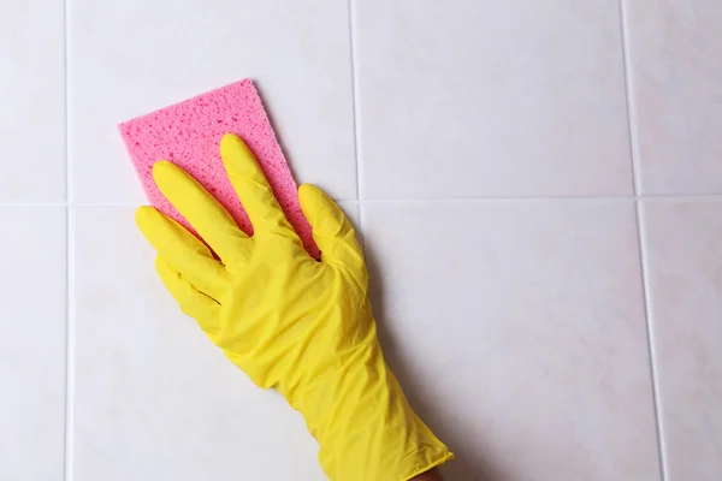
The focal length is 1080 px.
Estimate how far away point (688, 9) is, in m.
0.823
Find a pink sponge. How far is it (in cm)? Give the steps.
Location: (202, 152)
Edge pixels: (123, 123), (296, 188)
Span in pixels = sqrt((296 - 123)^2 + (188 - 123)^2) = 185 px
Real span ≈ 13.0 cm
Depth = focal length * real span / span in pixels = 1080 * 13.0 / 185 = 75.9 cm
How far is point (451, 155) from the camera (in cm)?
78.4
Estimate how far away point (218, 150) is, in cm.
76.1
